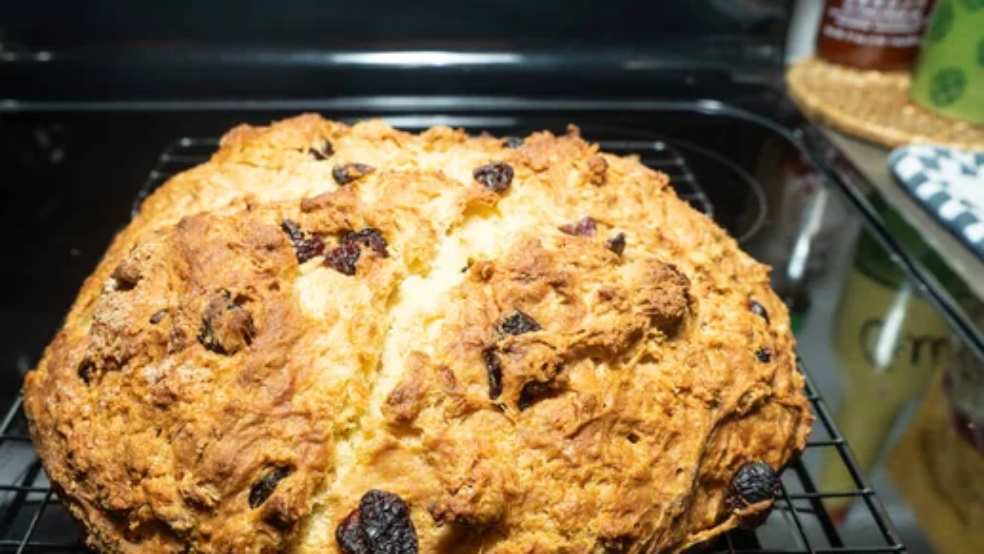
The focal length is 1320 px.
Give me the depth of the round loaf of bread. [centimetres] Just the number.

36.3

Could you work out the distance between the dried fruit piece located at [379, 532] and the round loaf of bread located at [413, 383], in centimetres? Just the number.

4.3

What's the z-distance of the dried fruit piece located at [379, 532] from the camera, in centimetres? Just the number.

35.0

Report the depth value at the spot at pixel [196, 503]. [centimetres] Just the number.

35.8

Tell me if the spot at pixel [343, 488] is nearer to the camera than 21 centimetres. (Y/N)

N.

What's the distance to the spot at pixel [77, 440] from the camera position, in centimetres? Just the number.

38.0

